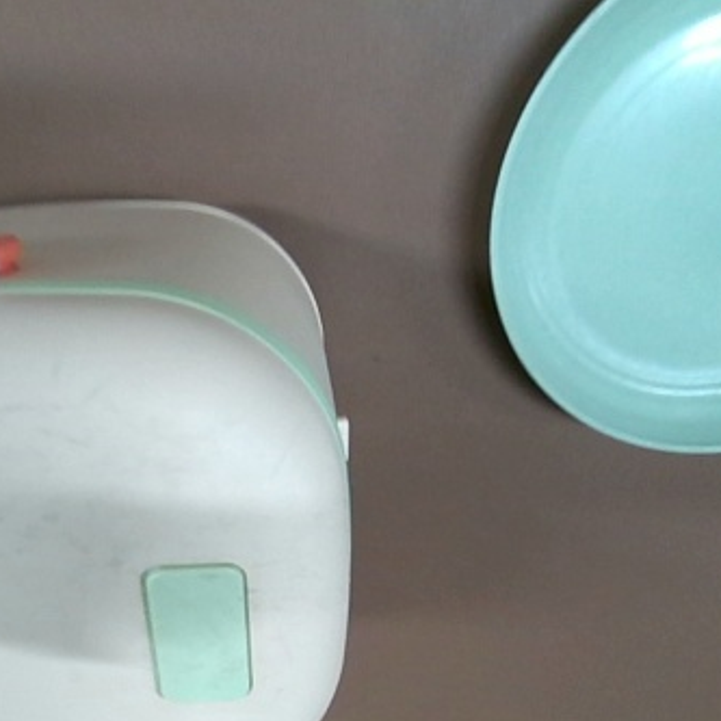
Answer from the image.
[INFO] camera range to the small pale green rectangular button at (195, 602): 21.0 cm
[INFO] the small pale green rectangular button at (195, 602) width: 2.5 cm
